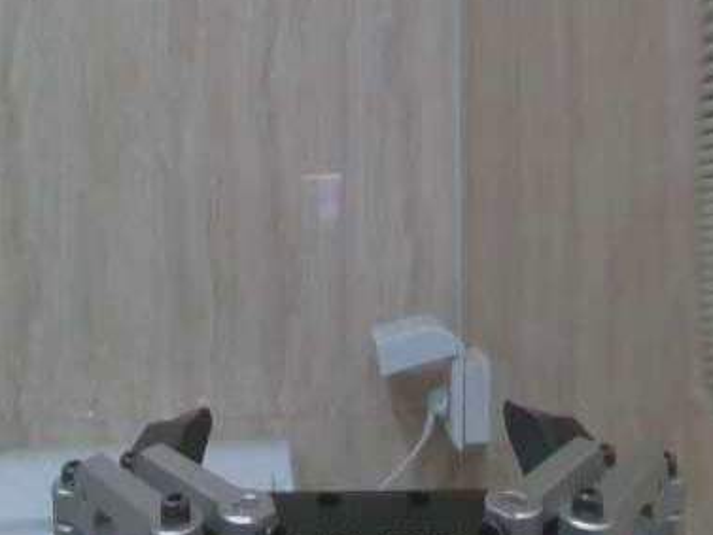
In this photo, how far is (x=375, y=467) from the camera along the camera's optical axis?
34.11 inches

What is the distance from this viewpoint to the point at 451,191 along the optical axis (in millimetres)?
862

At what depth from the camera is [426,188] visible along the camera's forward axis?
860 millimetres

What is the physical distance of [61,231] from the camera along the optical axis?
2.672 feet

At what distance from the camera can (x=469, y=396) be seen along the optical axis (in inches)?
31.37

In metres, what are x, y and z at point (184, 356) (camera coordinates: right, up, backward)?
(-0.236, -0.090, -0.836)

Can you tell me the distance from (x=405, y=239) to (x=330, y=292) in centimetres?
11.9

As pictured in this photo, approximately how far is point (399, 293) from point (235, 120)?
0.292 meters

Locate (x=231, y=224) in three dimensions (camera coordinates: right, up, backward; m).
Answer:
(-0.172, 0.046, -0.838)

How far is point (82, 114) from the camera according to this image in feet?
2.671

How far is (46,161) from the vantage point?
0.810 metres

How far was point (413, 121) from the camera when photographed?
33.73 inches

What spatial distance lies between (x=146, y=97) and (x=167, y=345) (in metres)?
0.256

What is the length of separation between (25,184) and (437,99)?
1.876ft

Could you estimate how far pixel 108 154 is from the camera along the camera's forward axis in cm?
81.9

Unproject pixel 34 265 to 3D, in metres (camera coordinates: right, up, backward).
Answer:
(-0.435, 0.003, -0.811)

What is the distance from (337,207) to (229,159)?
157 mm

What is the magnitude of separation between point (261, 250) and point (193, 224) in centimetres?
9.7
